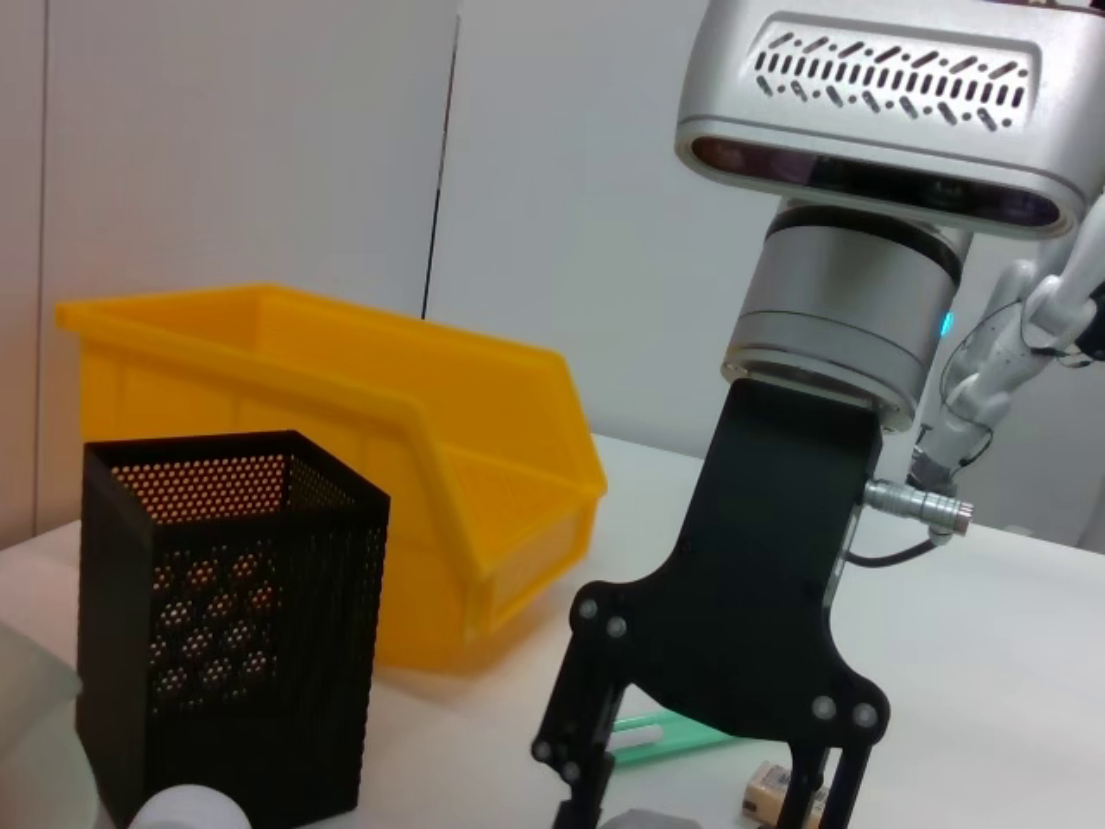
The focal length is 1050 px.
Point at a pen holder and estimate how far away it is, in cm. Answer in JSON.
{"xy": [232, 548], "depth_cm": 28.9}
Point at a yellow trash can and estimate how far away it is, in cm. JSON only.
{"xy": [467, 423], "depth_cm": 52.8}
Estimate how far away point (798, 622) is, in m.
0.235
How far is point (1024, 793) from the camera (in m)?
0.416
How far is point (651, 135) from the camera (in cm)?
77.7
